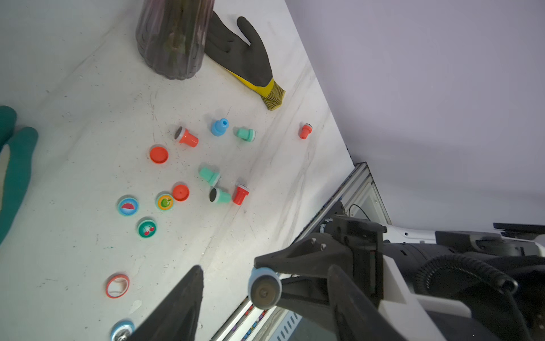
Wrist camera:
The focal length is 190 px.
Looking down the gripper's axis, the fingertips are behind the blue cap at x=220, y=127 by 28.8 centimetres.
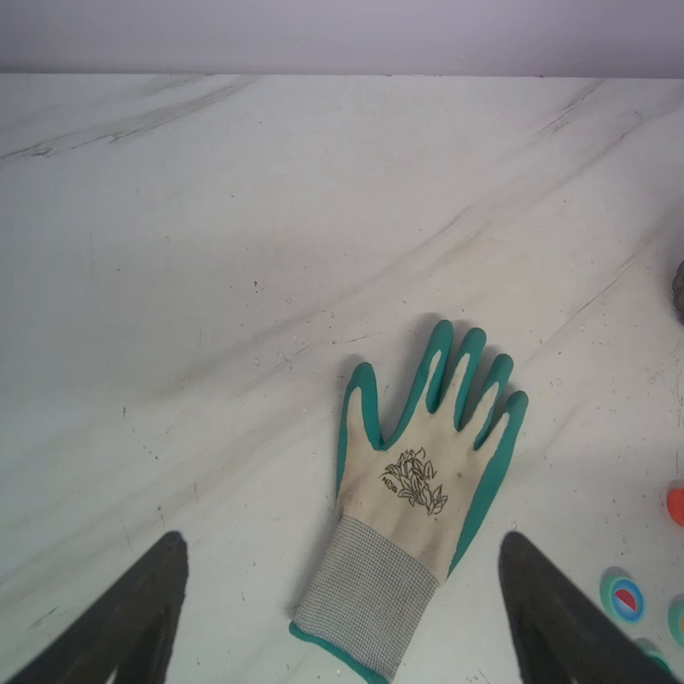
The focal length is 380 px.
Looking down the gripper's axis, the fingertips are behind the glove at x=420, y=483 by 13.1 centimetres.
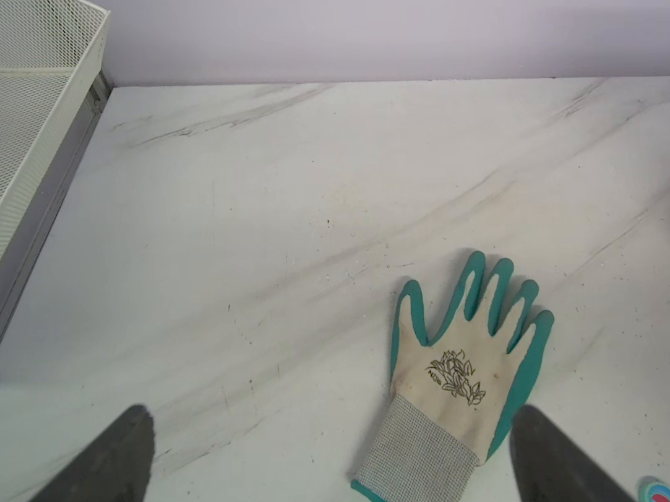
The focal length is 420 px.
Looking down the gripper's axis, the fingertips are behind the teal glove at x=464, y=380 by 17.7 centimetres.
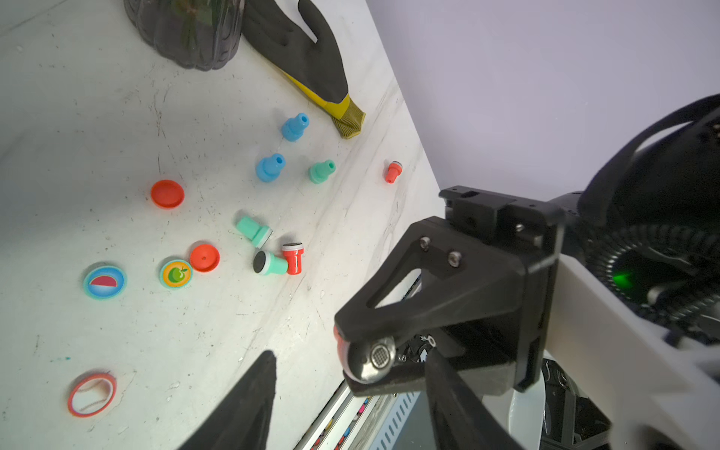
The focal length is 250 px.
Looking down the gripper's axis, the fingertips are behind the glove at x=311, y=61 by 38.1 centimetres.
